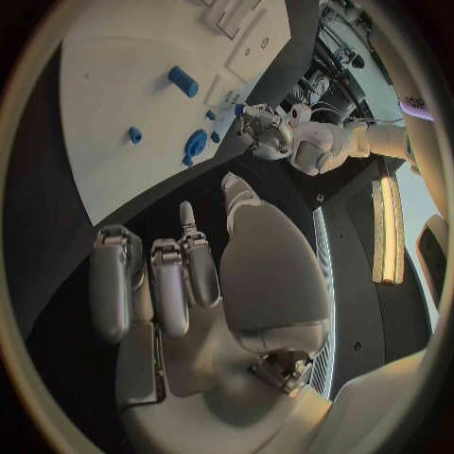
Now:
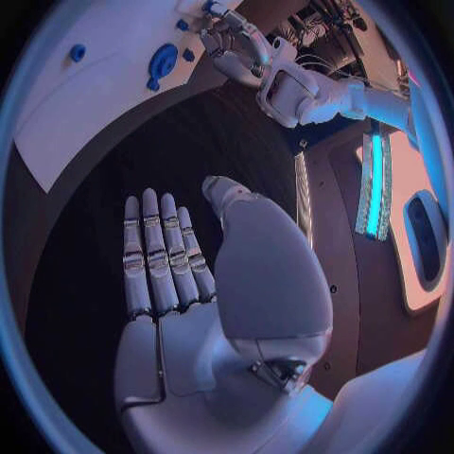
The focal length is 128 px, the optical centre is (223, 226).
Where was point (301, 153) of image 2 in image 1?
[319, 208]
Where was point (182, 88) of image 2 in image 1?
[209, 161]
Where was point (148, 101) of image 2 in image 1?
[183, 172]
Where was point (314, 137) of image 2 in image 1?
[330, 191]
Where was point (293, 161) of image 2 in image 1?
[311, 216]
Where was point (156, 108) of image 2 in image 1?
[188, 177]
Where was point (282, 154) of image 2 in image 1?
[300, 212]
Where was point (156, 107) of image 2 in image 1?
[188, 176]
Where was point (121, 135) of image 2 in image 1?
[158, 197]
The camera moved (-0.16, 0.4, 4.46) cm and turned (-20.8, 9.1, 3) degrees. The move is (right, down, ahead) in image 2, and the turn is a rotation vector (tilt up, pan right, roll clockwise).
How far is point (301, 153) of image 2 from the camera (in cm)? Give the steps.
Same point in image 1: (319, 208)
Lens distortion: too large to triangulate
Depth ≈ 227.1 cm
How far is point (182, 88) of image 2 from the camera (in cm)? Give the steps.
Same point in image 1: (209, 161)
Lens distortion: too large to triangulate
Depth ≈ 29.4 cm
